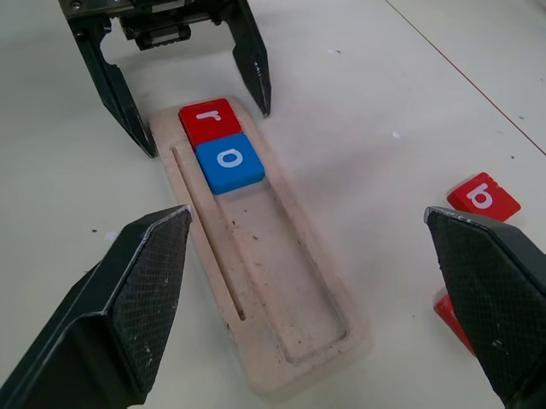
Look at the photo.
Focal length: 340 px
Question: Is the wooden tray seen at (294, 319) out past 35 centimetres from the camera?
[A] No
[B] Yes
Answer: A

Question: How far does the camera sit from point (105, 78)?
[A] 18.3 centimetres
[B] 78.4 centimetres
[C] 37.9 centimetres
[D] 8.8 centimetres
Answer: A

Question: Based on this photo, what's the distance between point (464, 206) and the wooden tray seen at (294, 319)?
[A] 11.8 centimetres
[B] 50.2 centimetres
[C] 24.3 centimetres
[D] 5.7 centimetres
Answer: A

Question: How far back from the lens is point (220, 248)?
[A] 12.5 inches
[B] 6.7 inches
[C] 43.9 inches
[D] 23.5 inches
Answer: B

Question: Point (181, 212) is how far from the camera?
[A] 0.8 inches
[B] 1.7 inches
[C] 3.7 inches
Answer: C

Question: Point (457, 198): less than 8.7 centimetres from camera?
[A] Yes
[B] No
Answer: B

